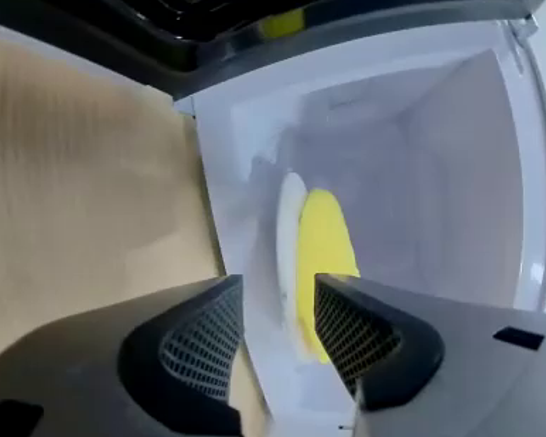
[INFO] farther object (the surface at (113, 120) | the surface at (252, 205)): the surface at (252, 205)
[INFO] farther object (the surface at (246, 239) | the surface at (273, 74)): the surface at (246, 239)
[INFO] farther object (the surface at (143, 78) | the surface at (224, 92)): the surface at (224, 92)
[INFO] distance from camera to the surface at (292, 70): 9.7 cm
